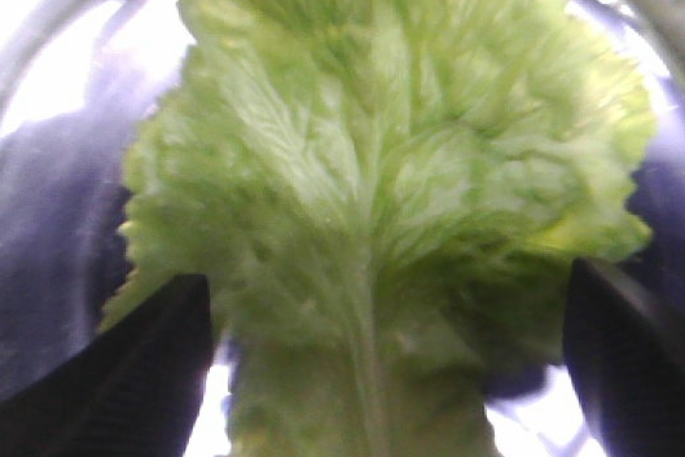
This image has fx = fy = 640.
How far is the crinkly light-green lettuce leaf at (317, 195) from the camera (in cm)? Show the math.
Actual size ≈ 10.5 cm
Opposite edges: (124, 169), (646, 241)
Apparent size = √((646 - 124)² + (241 - 169)²) = 527 px
Depth = focal length × actual size / apparent size = 640 × 10.5 / 527 = 12.8 cm
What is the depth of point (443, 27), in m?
0.117
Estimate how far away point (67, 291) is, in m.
0.138
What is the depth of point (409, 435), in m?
0.117
